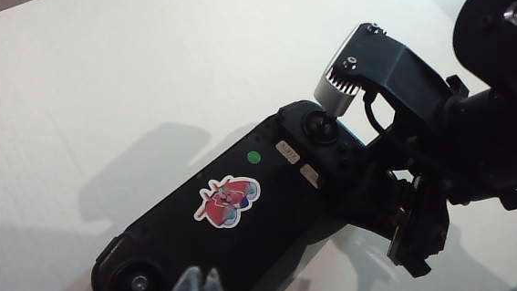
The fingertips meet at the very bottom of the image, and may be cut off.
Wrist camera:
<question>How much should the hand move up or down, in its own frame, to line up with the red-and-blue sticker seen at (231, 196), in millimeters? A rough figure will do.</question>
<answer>down: 108 mm</answer>
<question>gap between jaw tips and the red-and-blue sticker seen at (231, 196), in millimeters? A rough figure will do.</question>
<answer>approximately 197 mm</answer>
